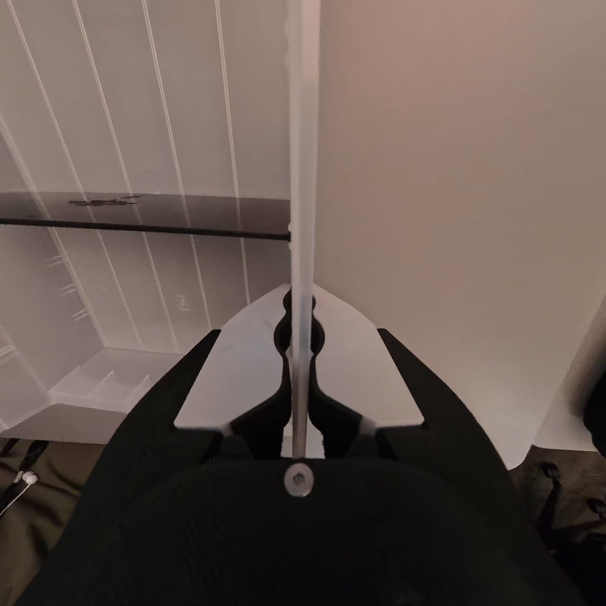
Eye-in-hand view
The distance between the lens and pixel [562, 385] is 22 centimeters.
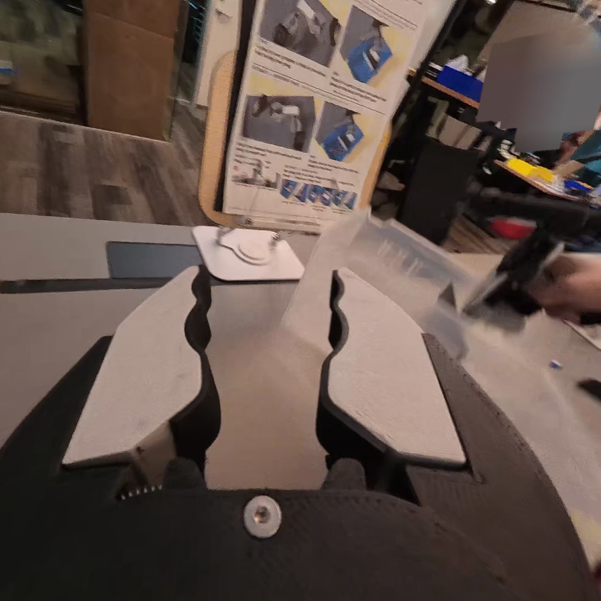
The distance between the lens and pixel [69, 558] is 4 centimeters.
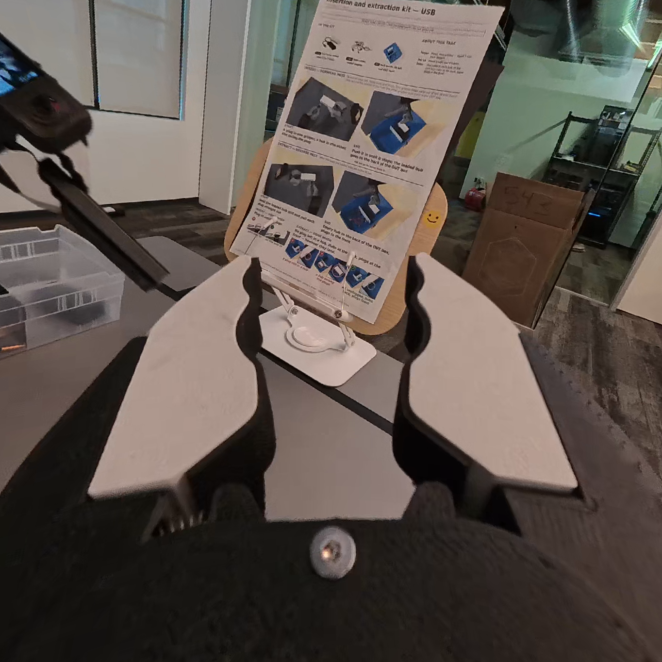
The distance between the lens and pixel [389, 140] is 52 centimeters.
